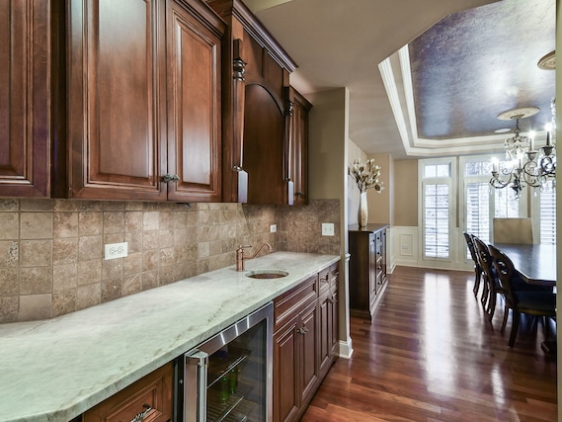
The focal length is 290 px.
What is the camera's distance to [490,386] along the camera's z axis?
2.33 metres

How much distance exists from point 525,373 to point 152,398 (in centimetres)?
310

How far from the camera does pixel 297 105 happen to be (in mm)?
2712

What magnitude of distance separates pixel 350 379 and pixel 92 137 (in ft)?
8.29

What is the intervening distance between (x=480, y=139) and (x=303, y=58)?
537cm

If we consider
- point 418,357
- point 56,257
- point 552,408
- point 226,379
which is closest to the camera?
point 56,257

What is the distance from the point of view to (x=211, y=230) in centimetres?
211

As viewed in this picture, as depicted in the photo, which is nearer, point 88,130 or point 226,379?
point 88,130

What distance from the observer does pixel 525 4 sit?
2.07 meters

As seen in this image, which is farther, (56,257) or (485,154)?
(485,154)

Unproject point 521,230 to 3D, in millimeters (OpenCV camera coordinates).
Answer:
(3903, 319, 4717)

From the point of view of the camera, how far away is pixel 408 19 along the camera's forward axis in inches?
71.1

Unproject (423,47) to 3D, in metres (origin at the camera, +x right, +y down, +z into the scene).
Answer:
(1.28, -1.46, 2.61)

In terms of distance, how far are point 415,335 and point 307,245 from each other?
1.63 meters

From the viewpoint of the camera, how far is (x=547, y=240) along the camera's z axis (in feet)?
19.1

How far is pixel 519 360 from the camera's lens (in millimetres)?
2727

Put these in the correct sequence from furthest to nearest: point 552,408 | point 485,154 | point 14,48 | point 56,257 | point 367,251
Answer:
point 485,154 → point 367,251 → point 552,408 → point 56,257 → point 14,48

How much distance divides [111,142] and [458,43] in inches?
114

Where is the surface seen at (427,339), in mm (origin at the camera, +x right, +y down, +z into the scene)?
(1574, 1382, 3139)

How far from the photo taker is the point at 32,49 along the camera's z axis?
935 millimetres

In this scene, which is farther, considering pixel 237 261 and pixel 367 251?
pixel 367 251

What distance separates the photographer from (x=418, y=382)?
2.38 metres

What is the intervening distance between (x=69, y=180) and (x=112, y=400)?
0.69 metres
